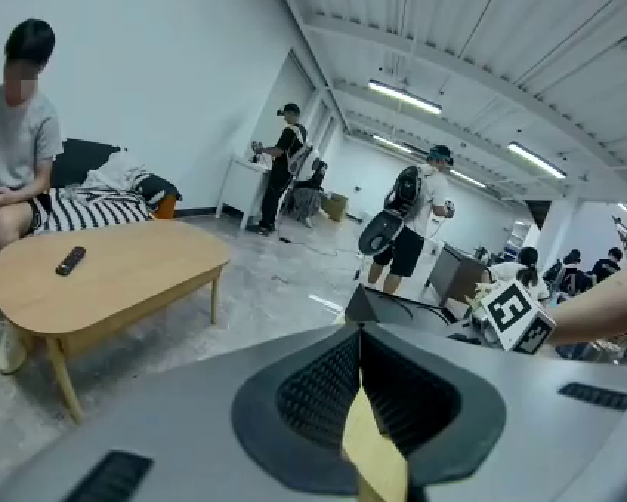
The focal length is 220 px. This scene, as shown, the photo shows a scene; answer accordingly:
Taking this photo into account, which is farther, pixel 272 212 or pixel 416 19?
pixel 272 212

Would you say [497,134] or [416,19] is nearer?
[416,19]

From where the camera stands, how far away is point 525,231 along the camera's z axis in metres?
3.586

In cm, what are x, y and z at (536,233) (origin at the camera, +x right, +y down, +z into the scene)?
(478.2, -21.2, 342.8)

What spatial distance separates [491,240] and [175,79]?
19.156 feet

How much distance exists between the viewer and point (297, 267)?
2.402 metres

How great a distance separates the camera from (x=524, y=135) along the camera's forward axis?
7.511 feet

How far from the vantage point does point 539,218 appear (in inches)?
130.76

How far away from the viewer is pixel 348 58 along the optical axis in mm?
2718

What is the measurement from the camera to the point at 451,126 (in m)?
3.271

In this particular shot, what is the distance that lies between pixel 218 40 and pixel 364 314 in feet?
8.149

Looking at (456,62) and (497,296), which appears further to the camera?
(456,62)

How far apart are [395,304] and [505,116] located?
371.9 cm

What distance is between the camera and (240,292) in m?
1.664

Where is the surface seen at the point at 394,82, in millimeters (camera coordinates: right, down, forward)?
(1236, -2752, 2859)

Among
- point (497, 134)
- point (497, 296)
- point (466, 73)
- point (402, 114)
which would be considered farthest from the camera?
point (402, 114)

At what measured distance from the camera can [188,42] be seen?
1291 mm

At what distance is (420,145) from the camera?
13.552 ft

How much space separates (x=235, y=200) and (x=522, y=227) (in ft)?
18.347

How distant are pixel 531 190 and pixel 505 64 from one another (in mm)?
3482

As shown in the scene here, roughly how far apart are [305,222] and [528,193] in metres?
4.885

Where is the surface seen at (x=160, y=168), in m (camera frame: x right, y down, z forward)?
(-1.414, -0.693, 1.809)

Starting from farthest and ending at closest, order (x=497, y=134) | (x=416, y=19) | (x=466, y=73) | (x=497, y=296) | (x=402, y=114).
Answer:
(x=402, y=114)
(x=497, y=134)
(x=466, y=73)
(x=416, y=19)
(x=497, y=296)
